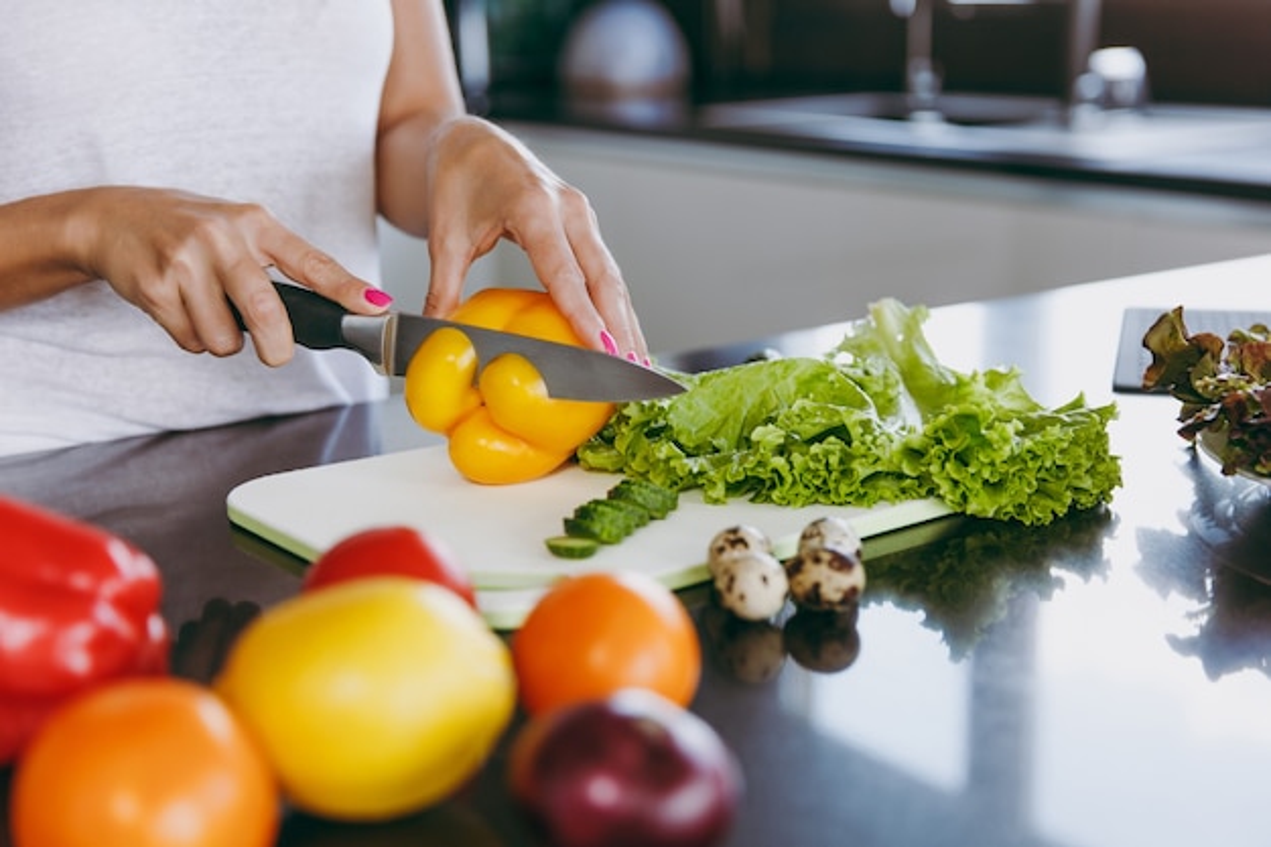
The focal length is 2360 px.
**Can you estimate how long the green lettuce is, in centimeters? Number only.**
24.6

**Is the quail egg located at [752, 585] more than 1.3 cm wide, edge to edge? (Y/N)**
Y

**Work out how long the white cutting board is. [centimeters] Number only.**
33.2

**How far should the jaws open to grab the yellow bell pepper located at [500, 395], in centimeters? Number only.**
8.5

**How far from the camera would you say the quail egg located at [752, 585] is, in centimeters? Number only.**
96.1

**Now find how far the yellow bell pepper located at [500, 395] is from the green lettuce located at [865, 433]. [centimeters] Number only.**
17.4

